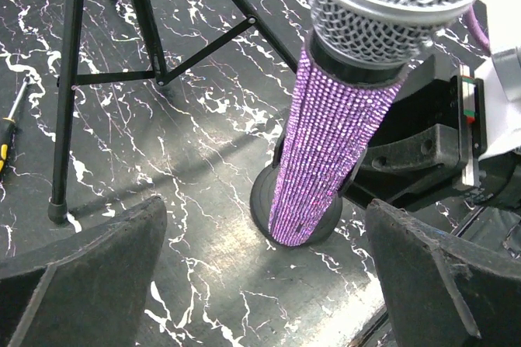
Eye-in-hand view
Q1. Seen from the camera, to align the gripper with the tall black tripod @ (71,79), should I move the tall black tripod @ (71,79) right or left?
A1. Right

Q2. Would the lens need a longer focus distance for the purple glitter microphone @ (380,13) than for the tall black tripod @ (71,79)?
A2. No

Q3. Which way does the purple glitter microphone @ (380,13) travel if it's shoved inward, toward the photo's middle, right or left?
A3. Left

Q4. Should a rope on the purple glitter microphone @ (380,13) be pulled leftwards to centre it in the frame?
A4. Yes

